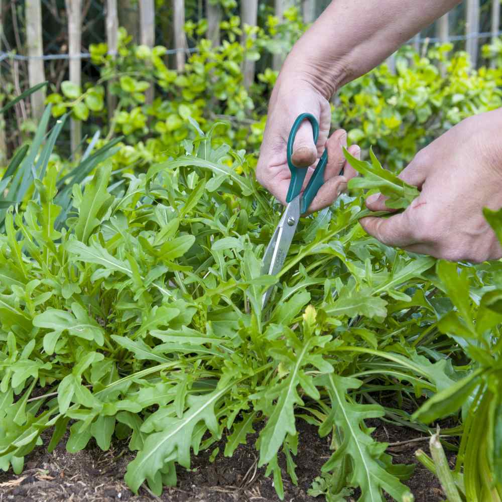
Input: Give me the range from the camera to the green scissor handle located at (302, 170). (in m) Answer in JSON.
Output: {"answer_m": 0.748}
Input: At what distance from the camera does point (363, 246) appear, in m? Answer in JSON.
Output: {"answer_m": 0.786}
Input: Report the depth value at the scissors. (in m) Answer in JSON.
Output: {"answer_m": 0.752}
Input: how far is the green scissor handle located at (302, 170) from the metal blade located at (280, 243) in real life
(in m) Answer in JSON.
Output: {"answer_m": 0.062}
Input: Report the depth value at the green leaf located at (174, 439). (in m) Answer in JSON.
Output: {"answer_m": 0.678}
Input: How far away does the metal blade located at (280, 243) sit from the point where this was shot, in m? Answer in JSON.
Output: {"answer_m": 0.748}
Input: In this image, is point (462, 250) over 0.53 m away from the camera? Answer in JSON.
Output: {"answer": true}
